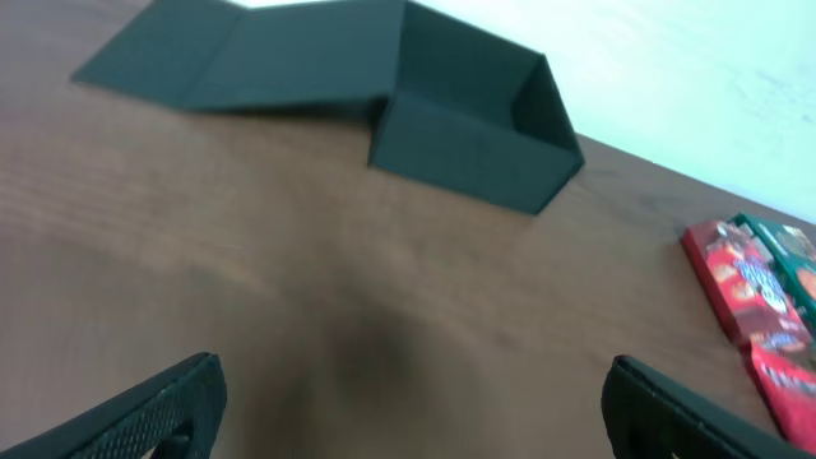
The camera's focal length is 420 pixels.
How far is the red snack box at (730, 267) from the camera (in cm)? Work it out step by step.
True size ≈ 14.4 cm
Edges: (706, 223), (775, 348)
Size in the image = sqrt((775 - 706)^2 + (348 - 223)^2) = 143 px
Depth = focal length * true size / size in the image = 420 * 14.4 / 143 = 42.3 cm
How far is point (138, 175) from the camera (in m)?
0.292
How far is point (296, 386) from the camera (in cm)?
24.5
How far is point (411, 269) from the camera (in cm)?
33.0
